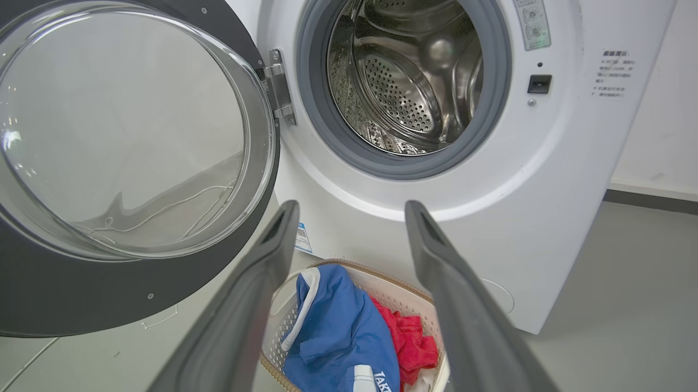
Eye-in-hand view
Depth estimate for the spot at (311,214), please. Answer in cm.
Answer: Approx. 65.5 cm
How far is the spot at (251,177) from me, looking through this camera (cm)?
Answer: Approx. 51.3 cm
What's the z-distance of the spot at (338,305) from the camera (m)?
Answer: Approx. 0.502 m
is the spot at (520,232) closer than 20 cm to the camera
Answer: No
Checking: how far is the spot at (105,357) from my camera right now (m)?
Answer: Approx. 0.602 m
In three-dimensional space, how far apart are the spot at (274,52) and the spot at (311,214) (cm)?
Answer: Approx. 35.4 cm
